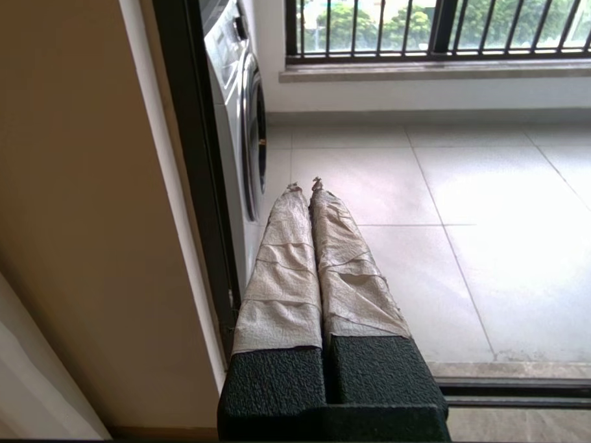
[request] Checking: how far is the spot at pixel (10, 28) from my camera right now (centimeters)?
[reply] 42.0 cm from the camera.
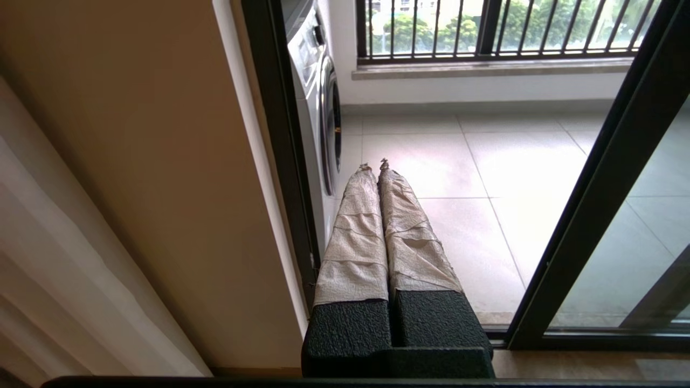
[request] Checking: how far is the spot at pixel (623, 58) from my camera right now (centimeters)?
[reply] 231.2 cm from the camera.
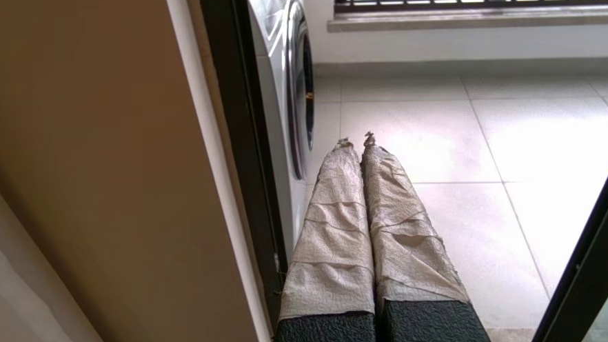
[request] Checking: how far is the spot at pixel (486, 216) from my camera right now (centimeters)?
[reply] 166.1 cm from the camera.
